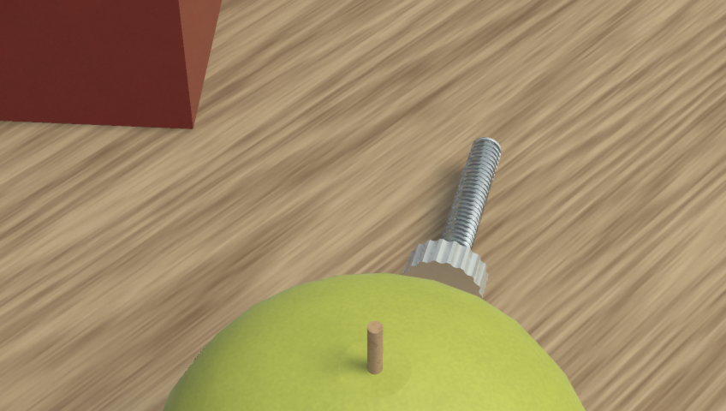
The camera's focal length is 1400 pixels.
<question>Length of the straight line joining the bolt at (461, 227) and pixel (478, 143) (centimetres)? Reply in plain English.</question>
<answer>In the real scene, the bolt at (461, 227) and pixel (478, 143) are separated by 3.0 centimeters, point to point.</answer>
<question>What's the depth to the bolt at (461, 227) (centimetres)? Reply in plain English.</question>
<answer>The bolt at (461, 227) has a depth from the camera of 33.3 centimeters.</answer>
<question>What depth does the camera see pixel (710, 271) at (centimetres)? Reply in plain English.</question>
<answer>Measured from the camera, pixel (710, 271) is 34.0 centimeters away.</answer>
<question>Along the viewing direction, how far away is pixel (186, 263) (centimetres)? Reply in plain English.</question>
<answer>Looking through the camera, pixel (186, 263) is about 34.2 centimeters away.</answer>
<question>in the picture how much farther away pixel (197, 38) is than pixel (254, 365)
Report lengths in centimetres. Reply in plain English.</question>
<answer>The additional distance from the camera to pixel (197, 38), beyond pixel (254, 365), is 14.6 centimeters.</answer>
